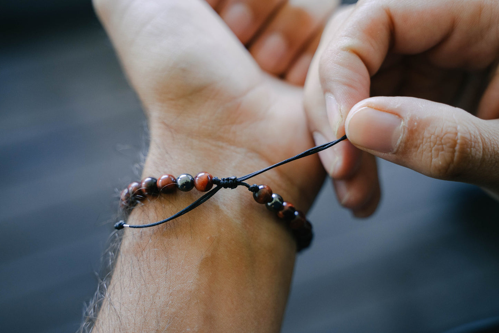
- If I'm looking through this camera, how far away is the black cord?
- 5.4in
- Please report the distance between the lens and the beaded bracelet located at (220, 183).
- 5.4in
